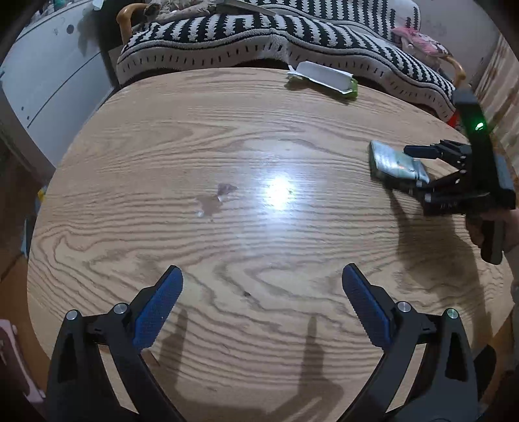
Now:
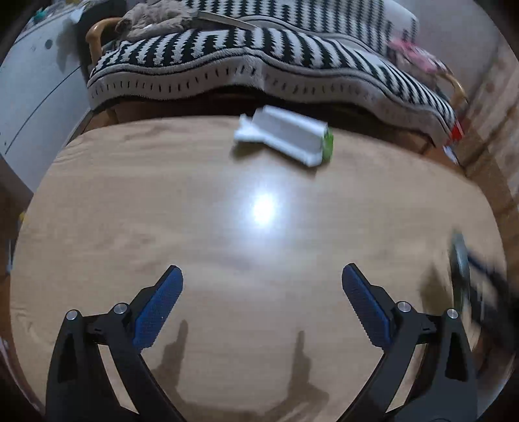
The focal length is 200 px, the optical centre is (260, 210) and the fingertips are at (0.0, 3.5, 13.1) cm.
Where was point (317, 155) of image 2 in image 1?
[348, 91]
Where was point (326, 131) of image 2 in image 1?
[352, 78]
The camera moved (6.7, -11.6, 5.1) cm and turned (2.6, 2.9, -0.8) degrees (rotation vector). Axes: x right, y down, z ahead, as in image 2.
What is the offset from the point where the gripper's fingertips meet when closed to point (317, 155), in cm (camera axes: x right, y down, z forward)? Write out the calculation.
In image 1: (348, 91)
Lens distortion: too large to triangulate
Estimated depth ≈ 22.8 cm
Right of the camera ≈ 6.8 cm
Down from the camera ≈ -6.7 cm
Offset = (right, down, depth) - fingertips = (6.8, -6.7, 22.8) - (0.0, 3.5, 13.1) = (6.8, -10.2, 9.7) cm
If I closed now, would that point be between the fingertips? no
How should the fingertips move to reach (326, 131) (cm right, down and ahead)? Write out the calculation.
In image 1: (352, 78)
Lens distortion: too large to triangulate
Estimated depth ≈ 22.7 cm
Right of the camera ≈ 8.3 cm
Down from the camera ≈ -9.9 cm
Offset = (right, down, depth) - fingertips = (8.3, -9.9, 22.7) - (0.0, 3.5, 13.1) = (8.3, -13.4, 9.6) cm
If I closed now, would that point be between the fingertips? no
